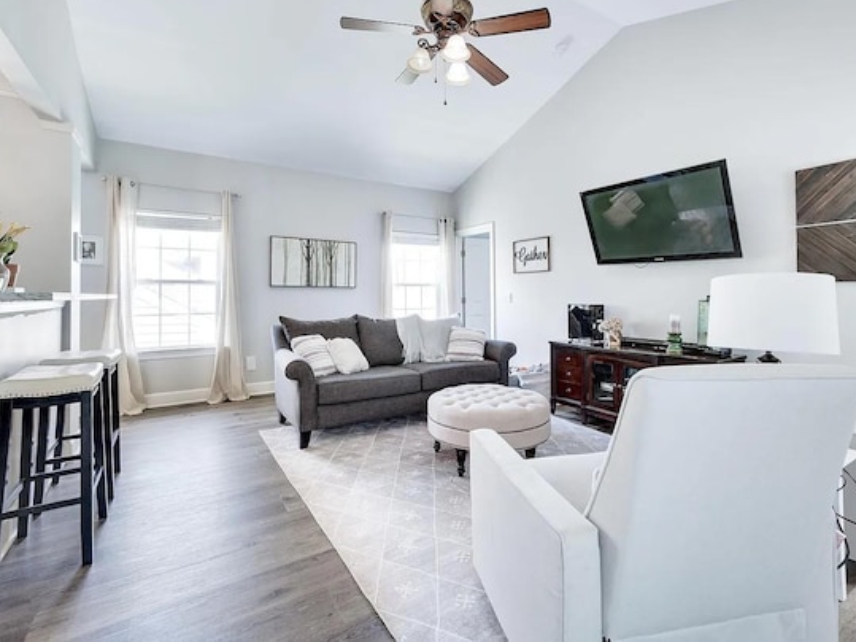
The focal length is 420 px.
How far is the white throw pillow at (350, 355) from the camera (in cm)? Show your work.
Opposite edges: (339, 337), (355, 373)
True size ≈ 33.8 cm
Size in the image = sqrt((355 - 339)^2 + (373 - 337)^2) = 39 px
Distance from the camera = focal length * true size / size in the image = 420 * 33.8 / 39 = 364.0 cm
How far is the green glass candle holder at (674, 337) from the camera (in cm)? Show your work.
Opposite edges: (674, 314), (674, 354)
True size ≈ 31.1 cm
Size in the image = 354 - 314 = 40 px
Distance from the camera = focal length * true size / size in the image = 420 * 31.1 / 40 = 326.6 cm
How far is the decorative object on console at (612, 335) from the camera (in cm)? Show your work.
Opposite edges: (612, 317), (612, 349)
True size ≈ 27.6 cm
Size in the image = 349 - 317 = 32 px
Distance from the camera = focal length * true size / size in the image = 420 * 27.6 / 32 = 362.2 cm
